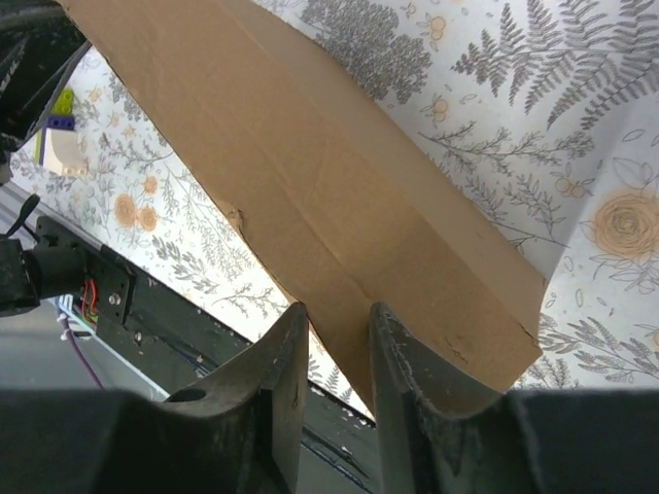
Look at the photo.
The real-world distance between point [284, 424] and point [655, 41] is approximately 32cm.
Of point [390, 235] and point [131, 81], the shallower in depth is point [390, 235].
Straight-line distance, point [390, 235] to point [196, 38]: 12cm.
